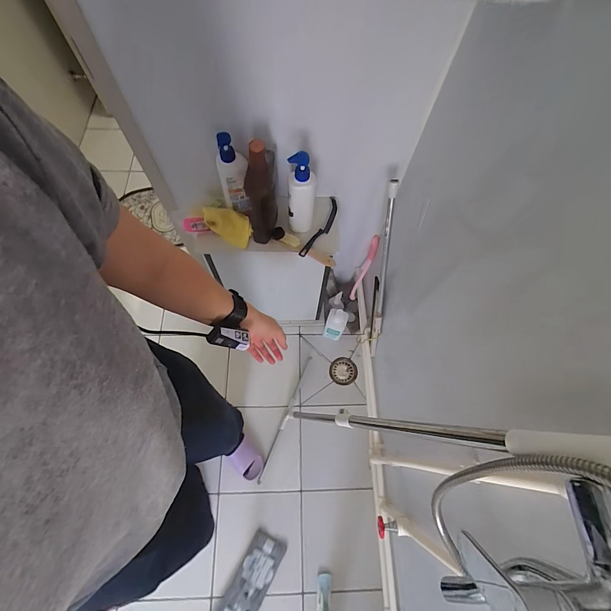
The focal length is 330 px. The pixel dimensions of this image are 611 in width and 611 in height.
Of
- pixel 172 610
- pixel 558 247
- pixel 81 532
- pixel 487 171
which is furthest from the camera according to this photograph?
pixel 172 610

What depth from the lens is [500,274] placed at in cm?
108.1

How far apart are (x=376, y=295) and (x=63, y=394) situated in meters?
0.958

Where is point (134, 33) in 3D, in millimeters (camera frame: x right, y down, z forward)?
(-298, -475, 574)

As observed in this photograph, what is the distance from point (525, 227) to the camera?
3.106ft

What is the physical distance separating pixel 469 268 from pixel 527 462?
90.4 centimetres

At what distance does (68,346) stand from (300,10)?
14.67 inches

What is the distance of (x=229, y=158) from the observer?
782 mm

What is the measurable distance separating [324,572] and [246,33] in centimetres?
143.7

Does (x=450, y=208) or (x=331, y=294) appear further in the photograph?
(x=331, y=294)

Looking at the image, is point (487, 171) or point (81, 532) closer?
point (81, 532)

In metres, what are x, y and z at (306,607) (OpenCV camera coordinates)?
(0.004, 0.985, 1.071)

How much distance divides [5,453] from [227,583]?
4.166 ft

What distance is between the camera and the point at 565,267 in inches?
38.33

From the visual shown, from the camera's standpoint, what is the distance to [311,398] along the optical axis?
138.3 cm

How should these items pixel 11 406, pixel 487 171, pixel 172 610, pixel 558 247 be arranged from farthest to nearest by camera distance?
pixel 172 610 → pixel 558 247 → pixel 487 171 → pixel 11 406

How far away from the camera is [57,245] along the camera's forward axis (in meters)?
0.196

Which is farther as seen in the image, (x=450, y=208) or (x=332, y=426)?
(x=332, y=426)

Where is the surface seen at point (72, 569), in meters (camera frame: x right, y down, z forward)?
(-0.149, 0.170, 0.211)

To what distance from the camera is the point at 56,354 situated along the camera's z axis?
191mm

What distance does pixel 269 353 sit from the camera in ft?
2.304

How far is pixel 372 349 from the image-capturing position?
1188 millimetres

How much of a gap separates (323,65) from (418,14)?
149 mm
